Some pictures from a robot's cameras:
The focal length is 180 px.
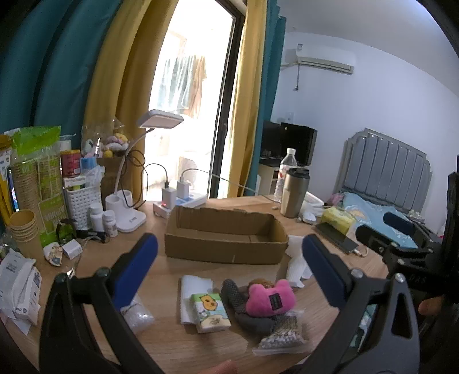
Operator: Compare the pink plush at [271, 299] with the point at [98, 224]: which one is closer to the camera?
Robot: the pink plush at [271, 299]
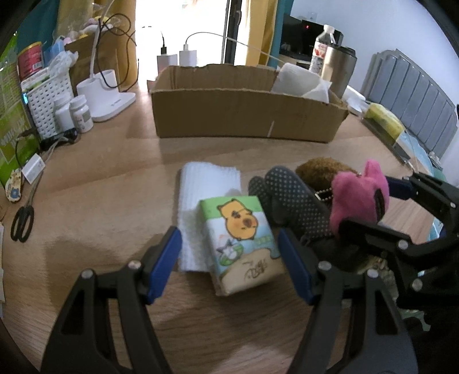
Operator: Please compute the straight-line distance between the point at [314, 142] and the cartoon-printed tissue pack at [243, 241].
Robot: around 21cm
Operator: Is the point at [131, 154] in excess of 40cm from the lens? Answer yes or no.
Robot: no
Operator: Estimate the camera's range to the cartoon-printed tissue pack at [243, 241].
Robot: around 10cm
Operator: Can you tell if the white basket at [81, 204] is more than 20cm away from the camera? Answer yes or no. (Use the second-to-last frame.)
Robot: yes
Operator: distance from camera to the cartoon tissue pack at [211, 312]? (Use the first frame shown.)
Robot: around 21cm
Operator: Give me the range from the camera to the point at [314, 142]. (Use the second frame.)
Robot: around 24cm
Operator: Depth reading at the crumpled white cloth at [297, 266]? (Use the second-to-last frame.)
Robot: around 31cm
